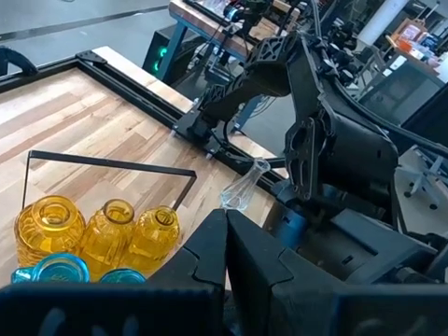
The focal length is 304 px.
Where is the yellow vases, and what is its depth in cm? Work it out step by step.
Location: (102, 232)
Edge pixels: (86, 228), (124, 249)
Apparent span = √((124 − 86)² + (249 − 228)²) = 43 px
Real span ≈ 5.1 cm
Distance = focal length × real span / apparent span = 304 × 5.1 / 43 = 36.1 cm
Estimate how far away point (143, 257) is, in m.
0.391
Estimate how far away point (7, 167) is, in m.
0.498
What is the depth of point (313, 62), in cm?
32.0
